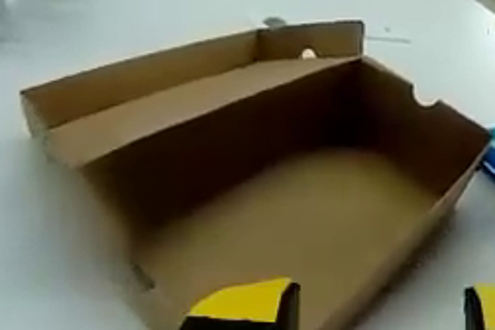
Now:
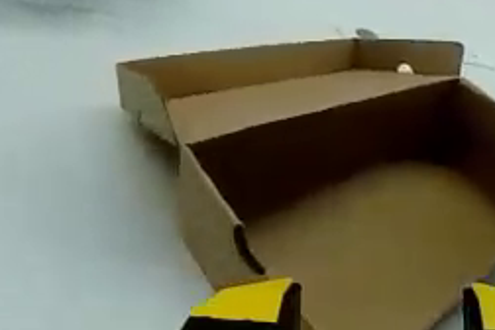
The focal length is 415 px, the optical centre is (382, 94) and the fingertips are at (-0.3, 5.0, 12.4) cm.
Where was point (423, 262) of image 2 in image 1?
[340, 252]
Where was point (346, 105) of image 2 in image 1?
[240, 100]
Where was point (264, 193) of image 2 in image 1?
[168, 202]
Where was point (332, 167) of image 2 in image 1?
[241, 166]
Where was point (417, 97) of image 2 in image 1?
[316, 82]
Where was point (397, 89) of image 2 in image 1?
[295, 77]
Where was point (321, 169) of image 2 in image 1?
[225, 170]
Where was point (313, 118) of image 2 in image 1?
[206, 120]
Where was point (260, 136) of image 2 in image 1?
[157, 145]
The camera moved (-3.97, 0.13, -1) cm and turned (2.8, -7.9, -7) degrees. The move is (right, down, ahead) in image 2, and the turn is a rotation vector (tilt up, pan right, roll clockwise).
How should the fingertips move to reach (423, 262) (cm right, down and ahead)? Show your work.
Same point in image 1: (340, 252)
Lens distortion: too large to triangulate
Depth by eye ≈ 31.3 cm
Right of the camera ≈ 3.3 cm
Down from the camera ≈ 13.5 cm
From the fingertips = (right, down, depth) - fingertips = (3.3, 13.5, 31.3) - (-0.3, 5.0, 12.4) = (3.6, 8.5, 18.9) cm
Between the fingers? no
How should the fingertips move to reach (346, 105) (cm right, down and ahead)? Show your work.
Same point in image 1: (240, 100)
Lens distortion: too large to triangulate
Depth by eye ≈ 31.9 cm
Right of the camera = (x - centre x) · depth / focal length = (346 - 382) · 31.9 / 415 = -2.8 cm
Down from the camera = (y - centre y) · depth / focal length = (105 - 94) · 31.9 / 415 = 0.8 cm
From the fingertips = (right, down, depth) - fingertips = (-2.8, 0.8, 31.9) - (-0.3, 5.0, 12.4) = (-2.5, -4.2, 19.5) cm
Between the fingers? no
